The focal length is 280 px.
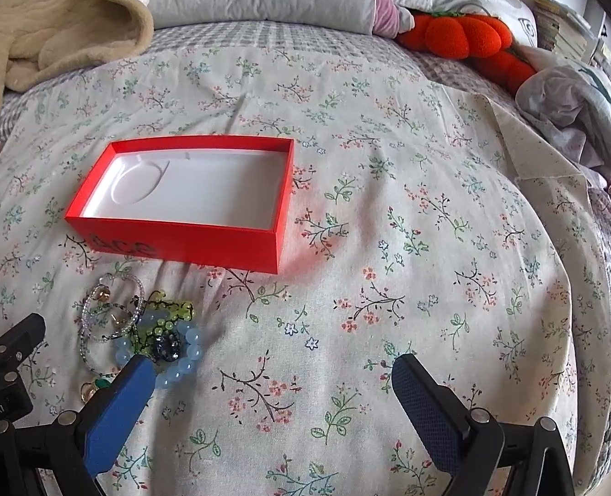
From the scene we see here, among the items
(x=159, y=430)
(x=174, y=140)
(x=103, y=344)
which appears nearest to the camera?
(x=159, y=430)

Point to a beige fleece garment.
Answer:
(33, 45)

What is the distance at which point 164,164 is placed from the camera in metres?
0.22

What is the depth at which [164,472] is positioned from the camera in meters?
0.12

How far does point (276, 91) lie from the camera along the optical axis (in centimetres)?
38.1

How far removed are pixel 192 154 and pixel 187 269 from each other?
10.0cm

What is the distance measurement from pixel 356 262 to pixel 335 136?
0.552ft

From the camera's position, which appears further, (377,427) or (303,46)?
(303,46)

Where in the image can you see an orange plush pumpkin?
[454, 36]

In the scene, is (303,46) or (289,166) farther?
(303,46)

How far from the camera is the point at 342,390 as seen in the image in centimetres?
17.3

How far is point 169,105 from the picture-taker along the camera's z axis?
36.1 centimetres

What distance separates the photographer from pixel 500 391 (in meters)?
0.18

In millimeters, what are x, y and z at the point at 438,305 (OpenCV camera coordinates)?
(114, 45, 216)

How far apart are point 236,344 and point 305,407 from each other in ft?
0.21

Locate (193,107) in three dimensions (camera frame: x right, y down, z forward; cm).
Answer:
(-16.1, -21.5, 36.0)

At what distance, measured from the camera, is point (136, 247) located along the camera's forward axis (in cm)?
19.9

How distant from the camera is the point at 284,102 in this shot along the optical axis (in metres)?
0.37

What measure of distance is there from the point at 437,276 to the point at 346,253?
0.285ft
